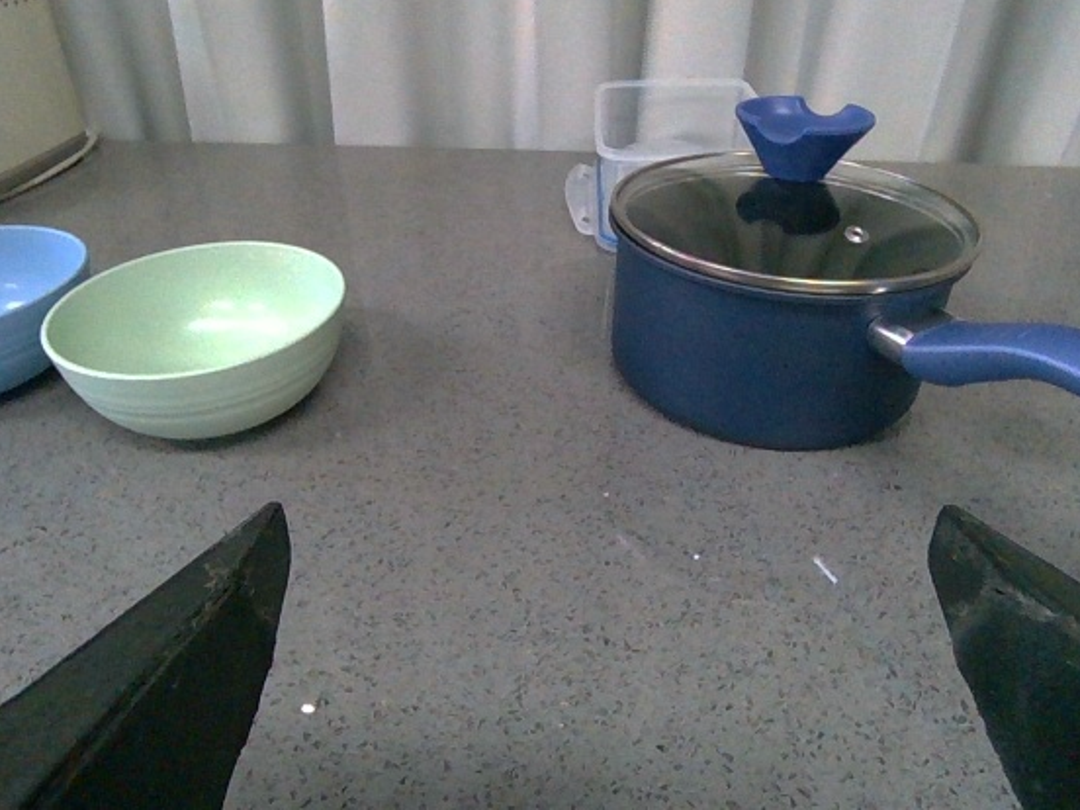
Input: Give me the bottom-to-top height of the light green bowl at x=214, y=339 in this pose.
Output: Approximately 0.056 metres
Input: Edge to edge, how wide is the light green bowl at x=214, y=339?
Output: Approximately 0.127 metres
